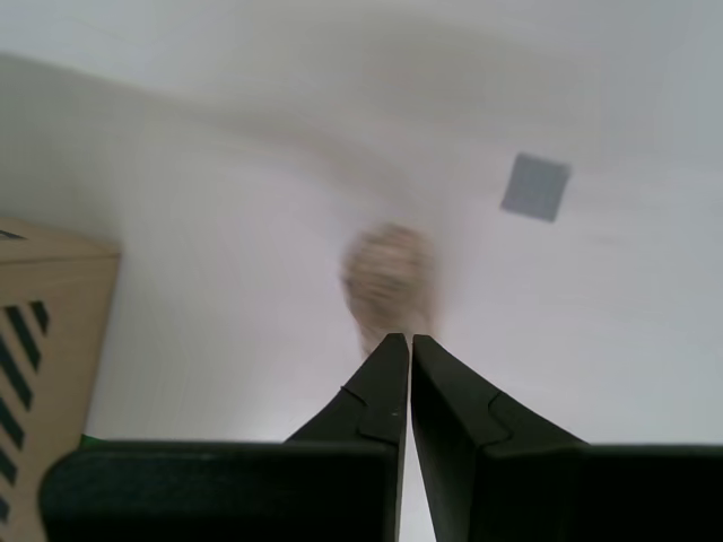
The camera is 7.8 in above the table.
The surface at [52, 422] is 1.1 in above the table.
